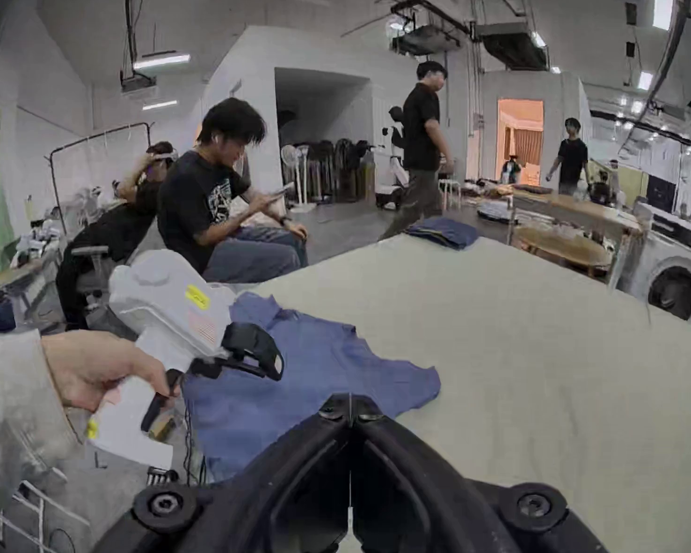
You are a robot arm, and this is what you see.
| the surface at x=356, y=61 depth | 387 centimetres. |
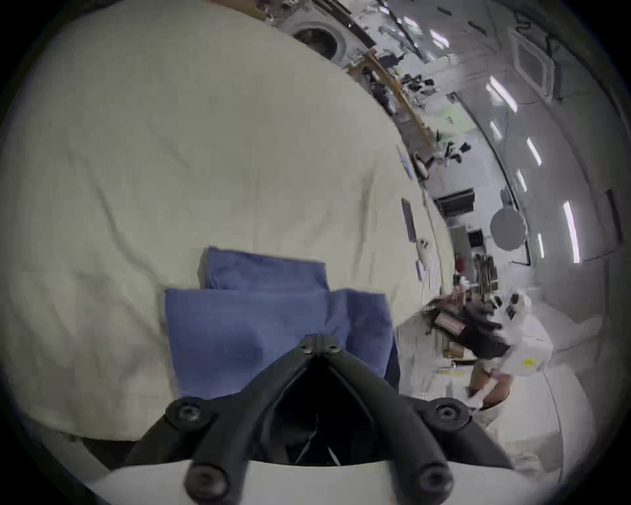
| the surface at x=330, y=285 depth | 29 centimetres. |
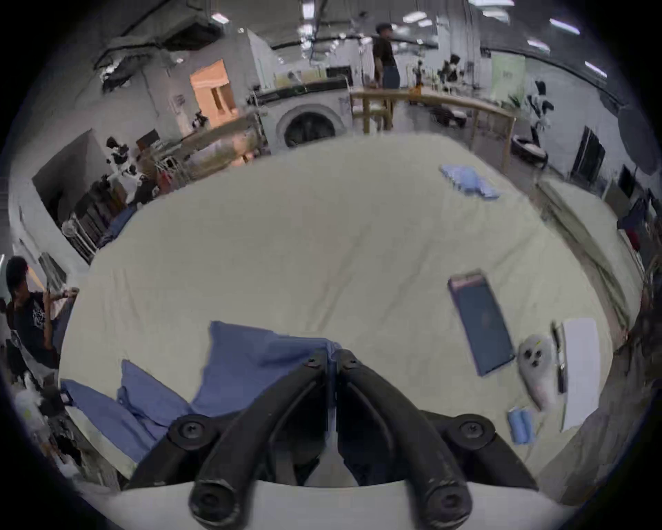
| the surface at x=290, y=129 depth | 111 centimetres. |
